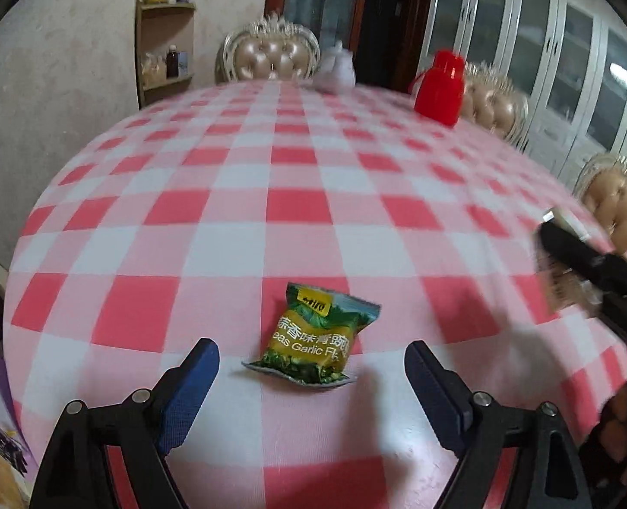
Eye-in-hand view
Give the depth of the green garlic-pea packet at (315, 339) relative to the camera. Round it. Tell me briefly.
About 5 inches.
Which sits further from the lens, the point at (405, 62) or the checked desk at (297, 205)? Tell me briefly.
The point at (405, 62) sits farther back.
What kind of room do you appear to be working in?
A dining room
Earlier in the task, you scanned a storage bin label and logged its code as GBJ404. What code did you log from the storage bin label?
The code I logged from the storage bin label was GBJ404.
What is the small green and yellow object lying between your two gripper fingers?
It is a small sealed packet with the word "Garlic" on its label.
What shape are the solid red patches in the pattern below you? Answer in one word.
Square
